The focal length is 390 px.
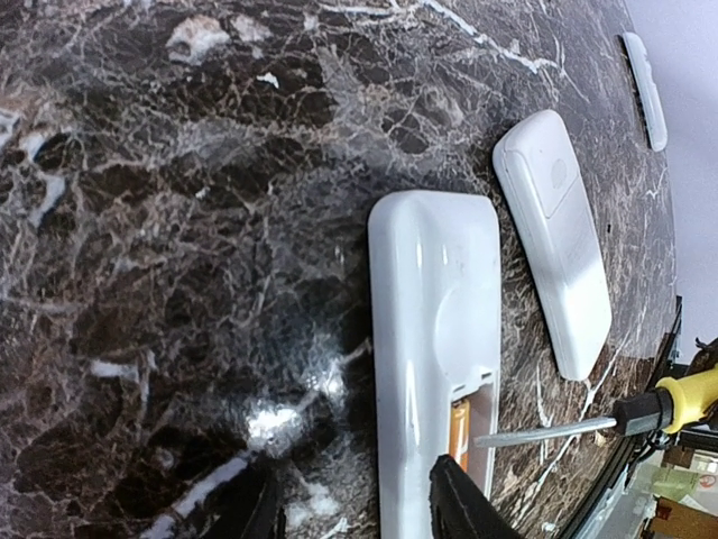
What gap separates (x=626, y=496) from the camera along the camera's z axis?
0.366 meters

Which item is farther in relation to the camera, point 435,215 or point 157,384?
point 435,215

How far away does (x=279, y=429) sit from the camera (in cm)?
9.6

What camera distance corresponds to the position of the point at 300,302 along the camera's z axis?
0.325ft

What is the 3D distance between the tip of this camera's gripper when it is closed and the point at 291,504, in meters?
0.025

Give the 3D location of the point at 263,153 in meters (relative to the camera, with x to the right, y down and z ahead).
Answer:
(-0.022, -0.029, 0.092)

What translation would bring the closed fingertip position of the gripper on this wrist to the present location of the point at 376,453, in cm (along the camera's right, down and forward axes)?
(0.6, 0.5, 2.3)

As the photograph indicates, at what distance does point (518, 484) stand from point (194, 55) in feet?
0.762

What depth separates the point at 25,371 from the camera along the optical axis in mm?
61

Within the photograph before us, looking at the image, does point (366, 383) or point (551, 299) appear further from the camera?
point (551, 299)

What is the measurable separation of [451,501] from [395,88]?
118 millimetres

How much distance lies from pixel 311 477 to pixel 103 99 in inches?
4.48

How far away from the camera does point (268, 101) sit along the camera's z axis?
0.092 m

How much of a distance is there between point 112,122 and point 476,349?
0.115 m

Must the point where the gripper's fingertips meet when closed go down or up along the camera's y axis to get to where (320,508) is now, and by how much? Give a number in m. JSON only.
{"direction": "down", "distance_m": 0.019}

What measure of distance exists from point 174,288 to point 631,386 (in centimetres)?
40.0

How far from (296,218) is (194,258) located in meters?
0.028

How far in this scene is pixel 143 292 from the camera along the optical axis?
0.252ft

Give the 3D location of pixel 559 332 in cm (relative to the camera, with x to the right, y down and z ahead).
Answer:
(10.1, 3.0, 16.4)

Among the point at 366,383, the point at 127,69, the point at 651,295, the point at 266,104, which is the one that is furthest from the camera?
the point at 651,295

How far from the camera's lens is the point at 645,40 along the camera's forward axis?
0.384 meters

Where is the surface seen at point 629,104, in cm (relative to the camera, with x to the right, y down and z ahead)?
(28.5, -16.8, 29.4)

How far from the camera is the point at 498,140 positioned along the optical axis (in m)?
0.147

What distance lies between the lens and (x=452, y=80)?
13.2 cm

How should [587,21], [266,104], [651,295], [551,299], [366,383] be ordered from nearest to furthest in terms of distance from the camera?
1. [266,104]
2. [366,383]
3. [551,299]
4. [587,21]
5. [651,295]

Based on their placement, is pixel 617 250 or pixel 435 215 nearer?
pixel 435 215

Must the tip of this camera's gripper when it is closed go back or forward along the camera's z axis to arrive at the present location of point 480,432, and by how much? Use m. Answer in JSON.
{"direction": "forward", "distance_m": 0.023}
